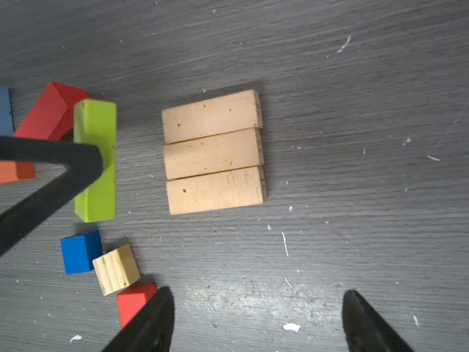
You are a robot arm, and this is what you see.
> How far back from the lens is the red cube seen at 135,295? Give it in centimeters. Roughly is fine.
20
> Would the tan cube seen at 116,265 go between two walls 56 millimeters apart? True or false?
True
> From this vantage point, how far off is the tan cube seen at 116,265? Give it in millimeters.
202
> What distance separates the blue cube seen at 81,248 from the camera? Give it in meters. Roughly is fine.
0.21
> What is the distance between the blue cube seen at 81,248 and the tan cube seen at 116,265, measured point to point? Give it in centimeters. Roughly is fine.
4
